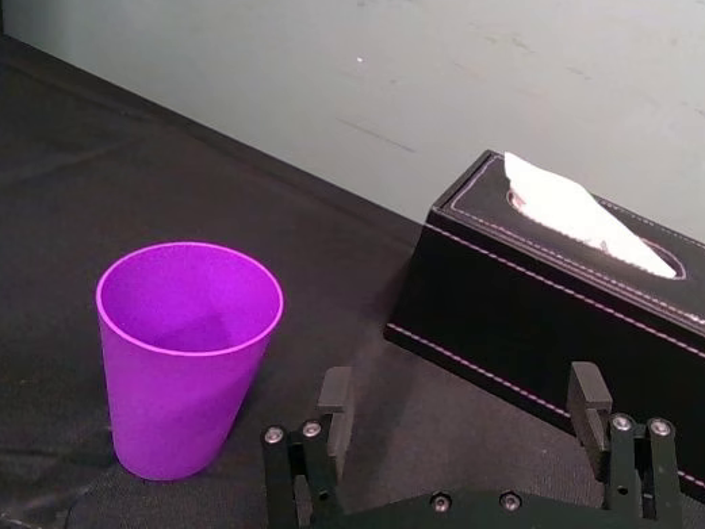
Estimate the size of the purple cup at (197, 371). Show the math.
Physical span ≈ 9.3 cm
Edges: (182, 242), (209, 464)
Apparent span = sqrt((209 - 182)^2 + (464 - 242)^2) = 224 px
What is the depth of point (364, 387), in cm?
28.9
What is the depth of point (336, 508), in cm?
13.4
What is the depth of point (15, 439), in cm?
21.0
